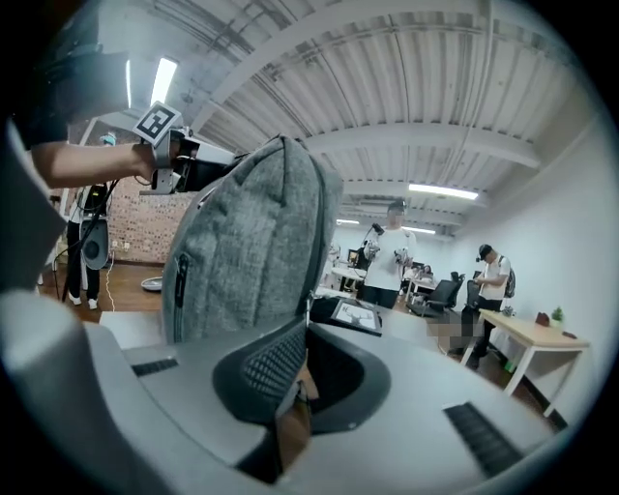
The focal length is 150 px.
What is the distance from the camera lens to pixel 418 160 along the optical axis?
2051 mm

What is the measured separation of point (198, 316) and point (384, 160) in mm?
3285

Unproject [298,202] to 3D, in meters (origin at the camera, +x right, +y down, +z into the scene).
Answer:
(-0.008, -0.032, 0.106)

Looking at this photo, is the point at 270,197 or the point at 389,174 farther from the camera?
the point at 389,174

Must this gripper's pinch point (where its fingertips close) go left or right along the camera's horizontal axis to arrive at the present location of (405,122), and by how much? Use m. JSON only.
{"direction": "right", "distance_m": 1.330}

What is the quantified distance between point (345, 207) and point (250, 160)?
190.70 inches

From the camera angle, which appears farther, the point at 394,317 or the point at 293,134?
the point at 293,134

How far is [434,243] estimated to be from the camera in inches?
151.55

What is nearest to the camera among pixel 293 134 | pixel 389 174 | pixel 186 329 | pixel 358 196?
pixel 186 329

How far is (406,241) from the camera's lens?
1234 millimetres

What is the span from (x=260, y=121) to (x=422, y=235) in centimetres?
531.7

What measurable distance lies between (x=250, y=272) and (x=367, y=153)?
3.084 metres

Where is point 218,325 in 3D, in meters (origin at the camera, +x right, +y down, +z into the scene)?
(-0.076, 0.066, 0.101)

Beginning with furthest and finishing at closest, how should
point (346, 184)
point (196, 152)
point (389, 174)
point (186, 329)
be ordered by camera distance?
point (346, 184) → point (389, 174) → point (196, 152) → point (186, 329)

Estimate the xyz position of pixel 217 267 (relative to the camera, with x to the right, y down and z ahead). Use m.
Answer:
(-0.072, 0.017, 0.103)

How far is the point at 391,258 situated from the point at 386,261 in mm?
52

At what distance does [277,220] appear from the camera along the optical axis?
4.10 inches

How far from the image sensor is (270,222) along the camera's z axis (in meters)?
0.104

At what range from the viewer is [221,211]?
105mm

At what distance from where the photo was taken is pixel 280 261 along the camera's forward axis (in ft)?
0.345

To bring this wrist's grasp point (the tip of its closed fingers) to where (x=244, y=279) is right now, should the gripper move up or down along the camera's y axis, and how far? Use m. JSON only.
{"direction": "up", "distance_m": 0.028}

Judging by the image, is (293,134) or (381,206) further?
(381,206)

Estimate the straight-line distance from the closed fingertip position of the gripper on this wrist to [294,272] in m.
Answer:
0.033

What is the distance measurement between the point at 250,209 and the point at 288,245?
4.0cm

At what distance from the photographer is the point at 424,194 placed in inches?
112.03

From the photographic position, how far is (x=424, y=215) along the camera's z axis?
3.766 m

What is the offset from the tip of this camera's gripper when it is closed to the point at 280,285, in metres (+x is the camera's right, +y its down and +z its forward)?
(-0.014, -0.023, -0.001)
